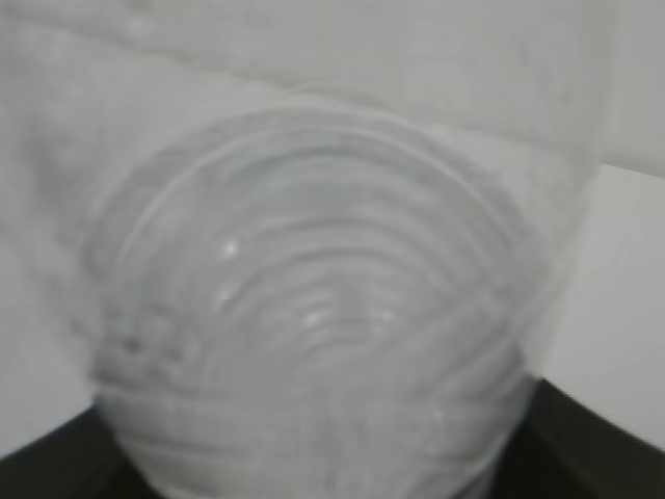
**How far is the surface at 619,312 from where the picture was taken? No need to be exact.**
around 0.30 metres

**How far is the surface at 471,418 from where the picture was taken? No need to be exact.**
around 0.10 metres

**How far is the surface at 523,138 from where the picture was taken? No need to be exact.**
around 0.41 metres

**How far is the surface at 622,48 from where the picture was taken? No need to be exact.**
around 0.36 metres

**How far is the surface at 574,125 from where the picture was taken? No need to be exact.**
around 0.41 metres

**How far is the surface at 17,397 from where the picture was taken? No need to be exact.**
around 0.24 metres

